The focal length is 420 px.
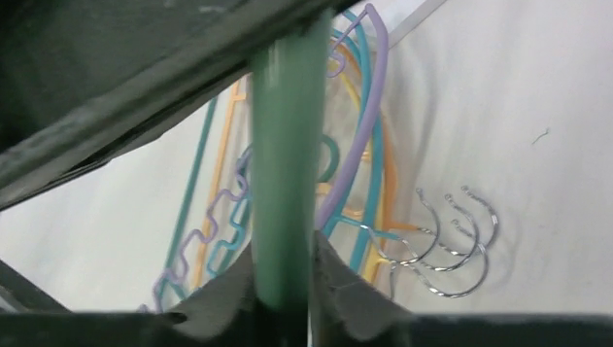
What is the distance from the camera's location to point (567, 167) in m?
0.309

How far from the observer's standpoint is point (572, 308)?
0.274 meters

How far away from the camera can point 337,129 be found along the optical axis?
1.376ft

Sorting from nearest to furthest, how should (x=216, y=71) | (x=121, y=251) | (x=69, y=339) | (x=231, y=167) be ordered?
(x=69, y=339) < (x=216, y=71) < (x=231, y=167) < (x=121, y=251)

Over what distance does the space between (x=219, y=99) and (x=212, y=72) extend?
0.478 m

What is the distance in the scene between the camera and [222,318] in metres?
0.072

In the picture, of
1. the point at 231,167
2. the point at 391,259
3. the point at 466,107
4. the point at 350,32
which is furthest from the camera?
the point at 231,167

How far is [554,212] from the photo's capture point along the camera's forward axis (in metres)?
0.302

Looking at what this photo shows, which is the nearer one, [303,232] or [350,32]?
[303,232]

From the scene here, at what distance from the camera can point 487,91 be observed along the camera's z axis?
0.362 m

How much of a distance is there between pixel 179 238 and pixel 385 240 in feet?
0.784

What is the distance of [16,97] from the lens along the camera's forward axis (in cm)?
6.6

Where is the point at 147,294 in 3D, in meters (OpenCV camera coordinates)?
(-0.176, 0.133, 0.452)

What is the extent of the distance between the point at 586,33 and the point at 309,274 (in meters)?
0.360

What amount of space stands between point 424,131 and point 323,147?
9.7 centimetres

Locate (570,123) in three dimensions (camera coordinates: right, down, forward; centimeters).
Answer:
(19.8, -3.7, 32.0)

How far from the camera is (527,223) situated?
307 millimetres

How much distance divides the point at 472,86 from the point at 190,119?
13.08 inches

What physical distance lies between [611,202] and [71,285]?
1.876 ft

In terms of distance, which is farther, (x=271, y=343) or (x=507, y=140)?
(x=507, y=140)

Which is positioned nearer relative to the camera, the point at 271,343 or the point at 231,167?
the point at 271,343

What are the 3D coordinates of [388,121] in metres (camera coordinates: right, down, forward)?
(0.076, -0.049, 0.397)

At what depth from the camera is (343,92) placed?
0.434 metres
